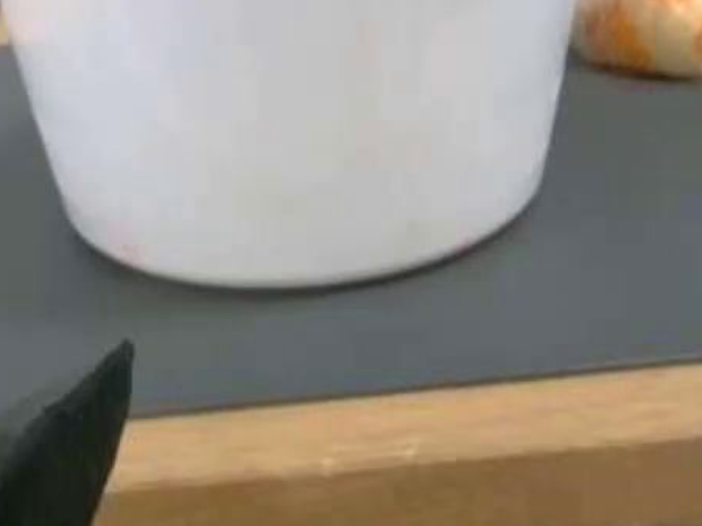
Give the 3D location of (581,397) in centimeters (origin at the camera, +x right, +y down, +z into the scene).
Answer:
(6.1, 2.7, 19.5)

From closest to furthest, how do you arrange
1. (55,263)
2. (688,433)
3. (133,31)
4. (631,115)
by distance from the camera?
(688,433) < (133,31) < (55,263) < (631,115)

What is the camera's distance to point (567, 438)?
18.3 cm

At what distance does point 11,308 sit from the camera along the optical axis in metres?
0.253

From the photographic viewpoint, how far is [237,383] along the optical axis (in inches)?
8.24

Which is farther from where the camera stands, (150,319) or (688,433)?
(150,319)

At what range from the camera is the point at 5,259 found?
0.933 feet

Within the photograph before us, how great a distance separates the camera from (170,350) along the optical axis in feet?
0.738

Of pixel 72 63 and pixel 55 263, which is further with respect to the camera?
pixel 55 263

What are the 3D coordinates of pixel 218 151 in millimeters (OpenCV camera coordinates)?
(-39, -24, 228)

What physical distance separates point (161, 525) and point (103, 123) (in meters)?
0.099

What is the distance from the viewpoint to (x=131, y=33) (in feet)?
0.711

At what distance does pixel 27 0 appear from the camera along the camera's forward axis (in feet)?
0.750

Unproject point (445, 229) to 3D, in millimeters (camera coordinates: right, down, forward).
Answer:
(31, -8, 246)

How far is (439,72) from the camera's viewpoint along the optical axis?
0.224 m

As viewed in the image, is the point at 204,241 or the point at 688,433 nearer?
the point at 688,433

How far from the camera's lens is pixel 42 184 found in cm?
34.1

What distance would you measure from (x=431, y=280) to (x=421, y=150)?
0.034 metres

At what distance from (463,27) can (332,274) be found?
0.225 feet

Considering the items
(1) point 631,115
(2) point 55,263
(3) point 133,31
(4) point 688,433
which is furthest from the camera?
(1) point 631,115

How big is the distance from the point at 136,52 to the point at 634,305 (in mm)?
156

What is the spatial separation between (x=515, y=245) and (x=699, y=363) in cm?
7.7

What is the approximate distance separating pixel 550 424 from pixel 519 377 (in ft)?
0.057
